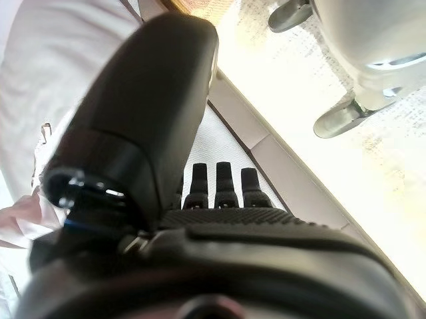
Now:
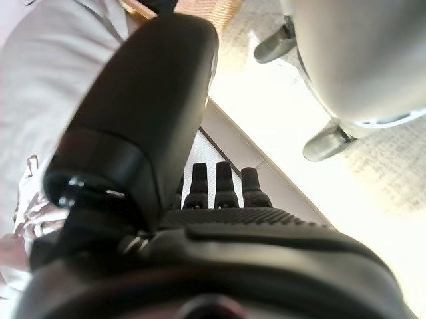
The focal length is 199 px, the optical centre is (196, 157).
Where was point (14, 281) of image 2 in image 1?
[31, 234]
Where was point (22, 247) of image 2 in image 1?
[39, 206]
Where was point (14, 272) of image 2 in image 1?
[31, 225]
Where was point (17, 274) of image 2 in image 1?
[33, 227]
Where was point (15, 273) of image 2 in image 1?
[32, 226]
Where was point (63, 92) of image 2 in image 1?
[73, 61]
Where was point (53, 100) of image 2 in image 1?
[63, 68]
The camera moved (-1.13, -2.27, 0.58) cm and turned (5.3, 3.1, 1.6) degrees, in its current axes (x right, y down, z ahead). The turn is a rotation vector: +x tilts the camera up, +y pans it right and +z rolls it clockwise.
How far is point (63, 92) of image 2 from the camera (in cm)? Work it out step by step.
Match in image 1: (73, 61)
Lens distortion: small
Corrected for the turn = (73, 61) rotated by (-5.3, -3.1, -1.6) degrees = (60, 83)
Shift in y = 83 - 92 = -9 px, too small to triangulate
Depth by eye: about 45.0 cm
